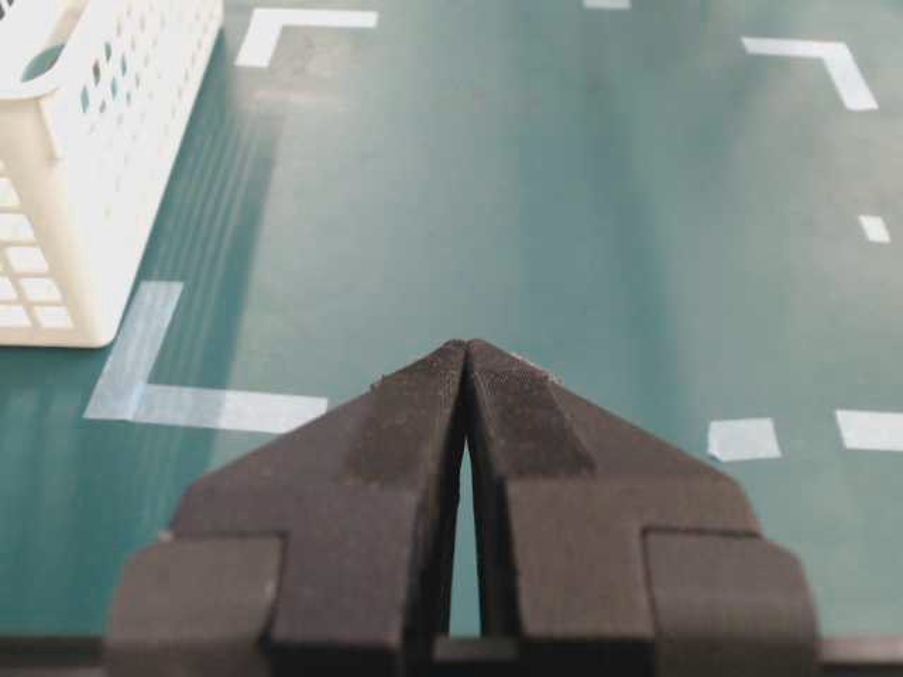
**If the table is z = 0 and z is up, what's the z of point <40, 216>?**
3 inches

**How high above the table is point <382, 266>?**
0 inches

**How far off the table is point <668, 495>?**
8 inches

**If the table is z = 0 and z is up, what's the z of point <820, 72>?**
0 inches

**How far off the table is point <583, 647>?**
8 inches

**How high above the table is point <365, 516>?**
8 inches

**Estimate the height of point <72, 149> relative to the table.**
4 inches

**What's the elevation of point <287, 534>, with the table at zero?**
8 inches

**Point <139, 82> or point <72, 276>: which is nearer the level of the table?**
point <72, 276>

